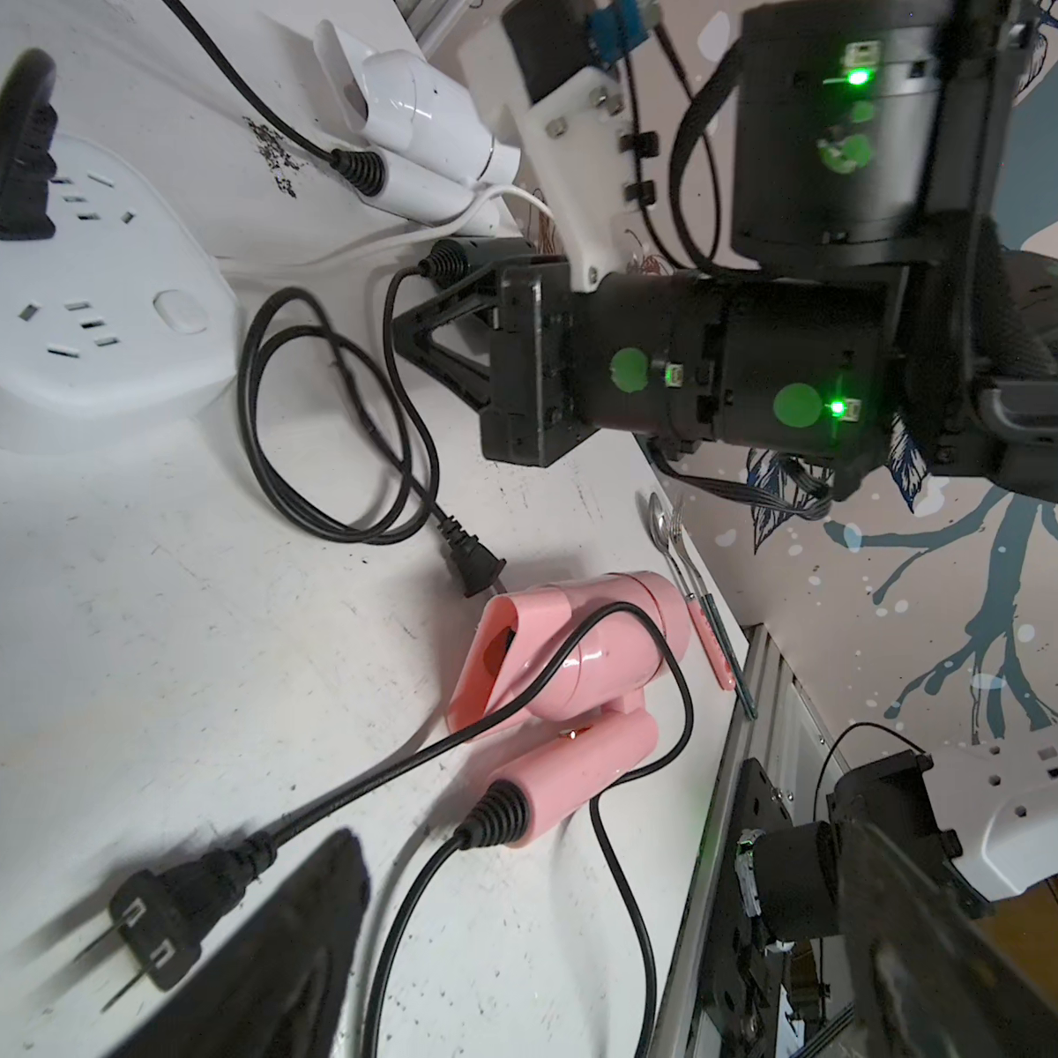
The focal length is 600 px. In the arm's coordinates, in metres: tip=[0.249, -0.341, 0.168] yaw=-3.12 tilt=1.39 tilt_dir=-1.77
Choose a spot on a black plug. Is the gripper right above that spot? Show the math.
Black plug: pixel (164, 909)
Going straight down, the gripper lands at: (159, 993)
Error right in the image ~ -0.014 m
Error up in the image ~ 0.012 m
Image right, in the arm's axes = (cos(yaw), sin(yaw)) = (cos(-3.12), sin(-3.12)) = (-1.000, -0.022)
Image up, in the arm's axes = (-sin(yaw), cos(yaw)) = (0.022, -1.000)
Move = error right * image right + error up * image up = -0.014 * (-1.000, -0.022) + 0.012 * (0.022, -1.000) = (0.014, -0.012) m
Goal = tip + move = (0.249, -0.341) + (0.014, -0.012) = (0.263, -0.353) m
Distance to move = sqrt(0.014**2 + (-0.012)**2) = 0.018 m
Lined up (within 0.02 m)? 0.018 < 0.02, so yes
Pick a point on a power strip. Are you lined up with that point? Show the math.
Power strip: pixel (93, 343)
Going straight down, the gripper lands at: (159, 993)
Error right in the image ~ -0.109 m
Error up in the image ~ 0.138 m
Image right, in the arm's axes = (cos(yaw), sin(yaw)) = (cos(-3.12), sin(-3.12)) = (-1.000, -0.022)
Image up, in the arm's axes = (-sin(yaw), cos(yaw)) = (0.022, -1.000)
Move = error right * image right + error up * image up = -0.109 * (-1.000, -0.022) + 0.138 * (0.022, -1.000) = (0.112, -0.136) m
Goal = tip + move = (0.249, -0.341) + (0.112, -0.136) = (0.361, -0.477) m
Distance to move = sqrt(0.112**2 + (-0.136)**2) = 0.176 m
Lined up (within 0.02 m)? 0.176 >= 0.02, so no
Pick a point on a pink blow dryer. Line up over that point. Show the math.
Pink blow dryer: pixel (569, 769)
Going straight down, the gripper lands at: (159, 993)
Error right in the image ~ 0.129 m
Error up in the image ~ 0.095 m
Image right, in the arm's axes = (cos(yaw), sin(yaw)) = (cos(-3.12), sin(-3.12)) = (-1.000, -0.022)
Image up, in the arm's axes = (-sin(yaw), cos(yaw)) = (0.022, -1.000)
Move = error right * image right + error up * image up = 0.129 * (-1.000, -0.022) + 0.095 * (0.022, -1.000) = (-0.127, -0.098) m
Goal = tip + move = (0.249, -0.341) + (-0.127, -0.098) = (0.122, -0.439) m
Distance to move = sqrt((-0.127)**2 + (-0.098)**2) = 0.160 m
Already lined up (within 0.02 m)? 0.160 >= 0.02, so no
